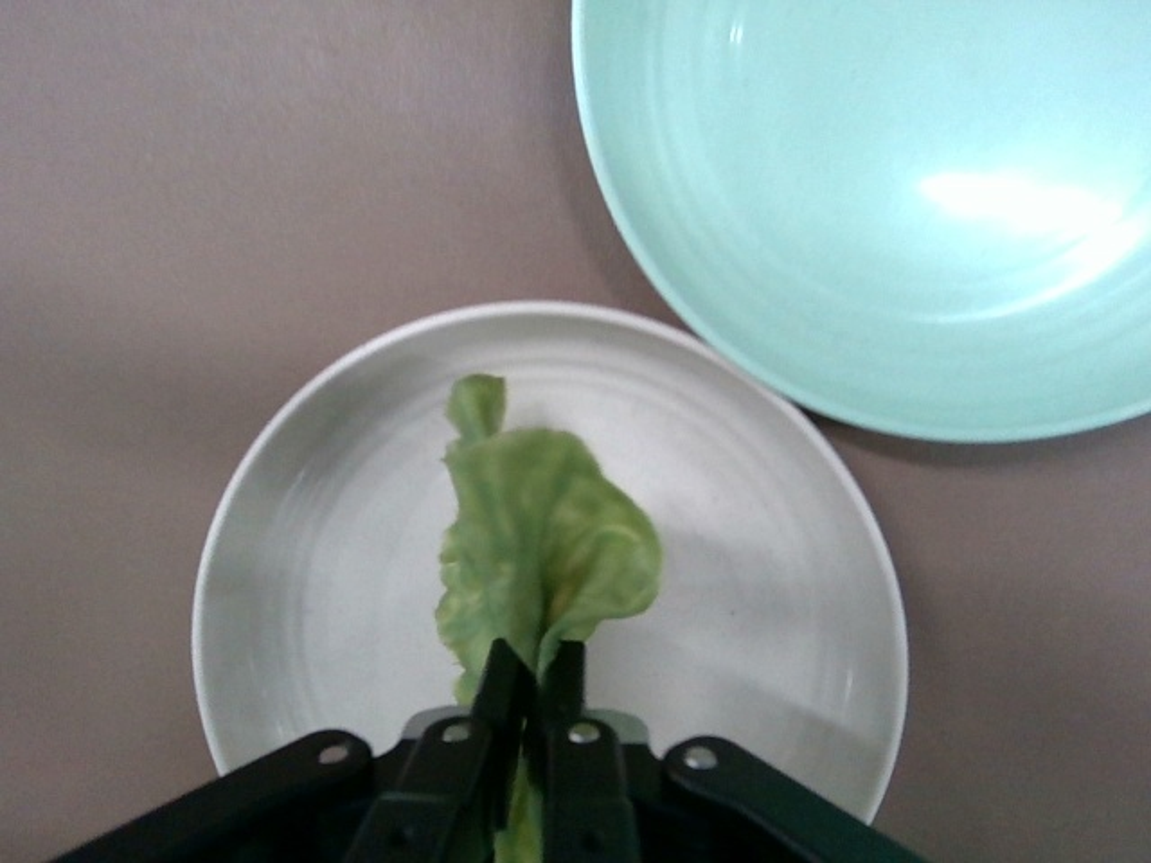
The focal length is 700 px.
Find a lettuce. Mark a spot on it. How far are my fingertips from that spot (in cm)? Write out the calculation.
Where the fingertips would meet: pixel (537, 702), depth ≈ 16.4 cm
Lettuce: pixel (549, 552), depth ≈ 15.2 cm
Forward = object depth - fingertip depth = 15.2 - 16.4 = -1.2 cm
Right of the fingertips ≈ 0.3 cm
Down from the fingertips ≈ -3.7 cm
Straight-line distance = √(forward² + right² + down²) = √((-1.2)² + 0.3² + (-3.7)²) = 3.9 cm
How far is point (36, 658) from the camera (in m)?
0.245
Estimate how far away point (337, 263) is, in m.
0.209
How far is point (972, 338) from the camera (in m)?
0.179
